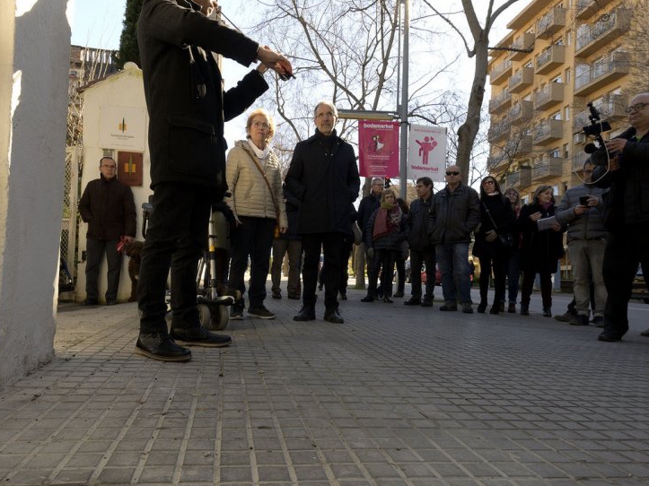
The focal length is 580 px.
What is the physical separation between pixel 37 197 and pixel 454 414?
2317 mm

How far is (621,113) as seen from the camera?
2961 centimetres

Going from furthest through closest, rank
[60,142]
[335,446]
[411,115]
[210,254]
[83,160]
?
[411,115] → [83,160] → [210,254] → [60,142] → [335,446]

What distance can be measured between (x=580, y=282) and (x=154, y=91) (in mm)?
6285

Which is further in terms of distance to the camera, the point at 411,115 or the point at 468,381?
the point at 411,115

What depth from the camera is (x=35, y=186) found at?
2893 millimetres

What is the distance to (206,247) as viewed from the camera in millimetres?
3985

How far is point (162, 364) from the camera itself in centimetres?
324

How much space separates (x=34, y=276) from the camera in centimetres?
290

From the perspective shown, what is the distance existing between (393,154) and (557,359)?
12010mm

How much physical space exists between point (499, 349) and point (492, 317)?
3.41 meters

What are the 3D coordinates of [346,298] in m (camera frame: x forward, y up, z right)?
(10.63, -1.01, 0.37)

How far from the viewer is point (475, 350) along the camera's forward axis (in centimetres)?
455

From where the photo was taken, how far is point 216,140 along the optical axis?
3508 millimetres

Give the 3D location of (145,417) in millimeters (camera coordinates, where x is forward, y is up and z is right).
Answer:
(2236, -693, -711)

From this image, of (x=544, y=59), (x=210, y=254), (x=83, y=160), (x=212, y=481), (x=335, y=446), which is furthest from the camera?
(x=544, y=59)

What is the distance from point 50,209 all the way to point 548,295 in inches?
299

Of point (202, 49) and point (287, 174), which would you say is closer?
point (202, 49)

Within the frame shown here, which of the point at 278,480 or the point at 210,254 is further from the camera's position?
the point at 210,254

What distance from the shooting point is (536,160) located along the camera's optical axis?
49.5 meters

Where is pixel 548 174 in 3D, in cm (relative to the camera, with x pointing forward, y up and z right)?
(4625, 528, 1714)

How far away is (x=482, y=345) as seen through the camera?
4.84 meters

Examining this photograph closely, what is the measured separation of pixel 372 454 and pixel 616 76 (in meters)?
42.9
